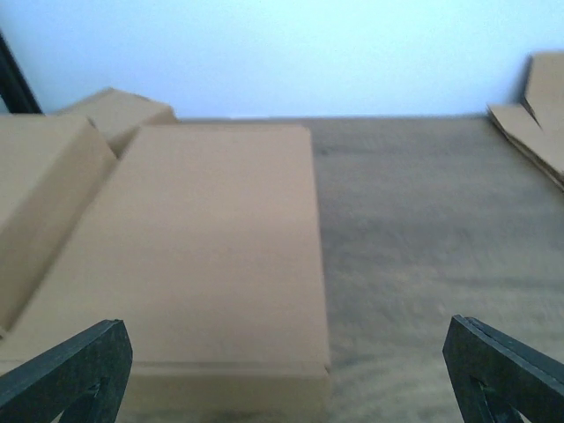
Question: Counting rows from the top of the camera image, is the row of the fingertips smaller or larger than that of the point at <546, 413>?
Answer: Smaller

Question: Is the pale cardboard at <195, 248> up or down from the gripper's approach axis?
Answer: Down

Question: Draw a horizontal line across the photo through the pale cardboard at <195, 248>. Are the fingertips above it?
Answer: No

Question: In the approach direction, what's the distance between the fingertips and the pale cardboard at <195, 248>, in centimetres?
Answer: 14.0 cm

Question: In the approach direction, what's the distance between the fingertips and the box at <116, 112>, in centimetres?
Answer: 33.4 cm

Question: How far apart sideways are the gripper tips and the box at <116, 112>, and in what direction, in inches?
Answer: Left 7.7 in

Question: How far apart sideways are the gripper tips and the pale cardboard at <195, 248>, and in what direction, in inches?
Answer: Left 2.5 in

